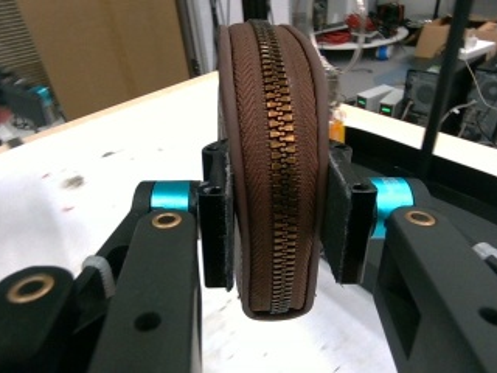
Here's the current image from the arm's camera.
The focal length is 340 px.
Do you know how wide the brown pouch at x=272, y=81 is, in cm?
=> 2.7
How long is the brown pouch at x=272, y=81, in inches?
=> 3.9
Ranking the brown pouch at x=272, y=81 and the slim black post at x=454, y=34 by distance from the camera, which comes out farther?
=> slim black post
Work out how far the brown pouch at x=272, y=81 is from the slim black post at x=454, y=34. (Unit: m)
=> 0.227
